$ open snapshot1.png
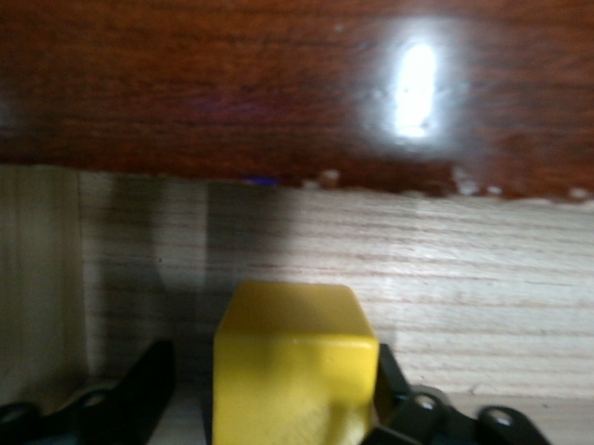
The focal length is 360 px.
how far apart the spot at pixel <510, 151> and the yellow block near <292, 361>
Roughly 8.1 cm.

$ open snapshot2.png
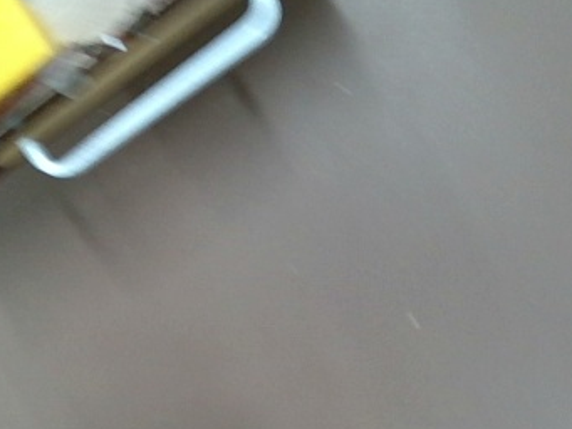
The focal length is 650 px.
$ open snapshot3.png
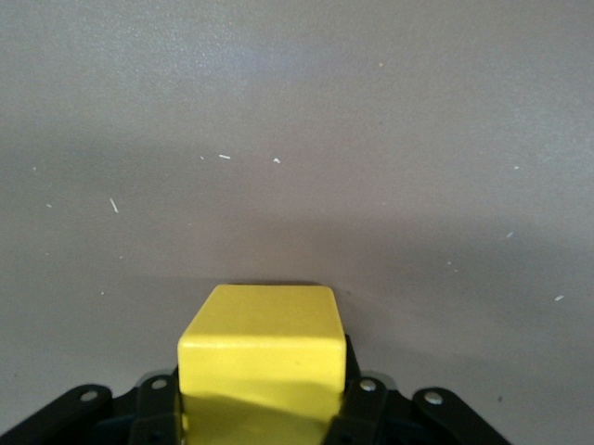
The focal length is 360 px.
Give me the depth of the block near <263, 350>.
Roughly 10.8 cm.

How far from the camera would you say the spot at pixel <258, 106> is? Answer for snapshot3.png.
Roughly 14.3 cm.

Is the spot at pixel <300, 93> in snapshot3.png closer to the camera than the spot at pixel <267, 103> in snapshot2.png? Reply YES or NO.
YES.

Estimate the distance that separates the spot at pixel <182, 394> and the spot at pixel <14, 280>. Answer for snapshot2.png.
Roughly 17.2 cm.

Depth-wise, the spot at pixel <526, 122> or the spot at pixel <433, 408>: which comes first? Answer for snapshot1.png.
The spot at pixel <526, 122>.

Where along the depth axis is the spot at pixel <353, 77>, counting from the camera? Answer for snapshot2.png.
Roughly 52.4 cm.

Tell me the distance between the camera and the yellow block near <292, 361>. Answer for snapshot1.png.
Roughly 10.8 cm.

